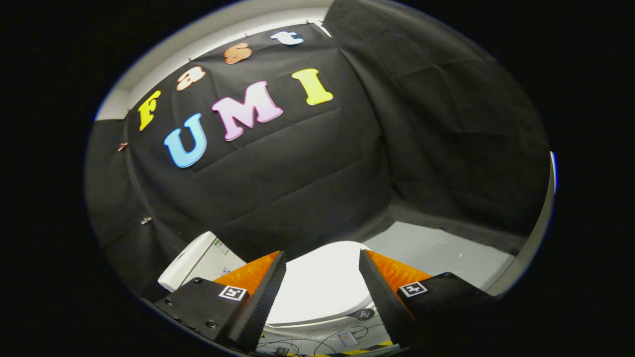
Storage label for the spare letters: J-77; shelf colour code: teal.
Given 1900 millimeters, is the black cloth wall @ (307, 178) nearer the camera than that? True or false? -> true
Guess how far the pale grey glossy floor @ (436, 253) is from the lens. I need it in mm. Digits only. -> 615
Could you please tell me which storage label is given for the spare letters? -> The storage label for the spare letters is J-77.
Report the depth value at point (375, 87). I need it in mm. Digits only. -> 789
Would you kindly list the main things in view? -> Colourful letters, black cloth, gripper fingers, a white boxy object, a white rounded surface, cables
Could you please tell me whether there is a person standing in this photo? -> No, there isn't.
How far from the camera would you say the white boxy toilet tank @ (198, 258) is? I need it in mm. Digits only. -> 330
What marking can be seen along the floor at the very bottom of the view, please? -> Yellow and black stripes
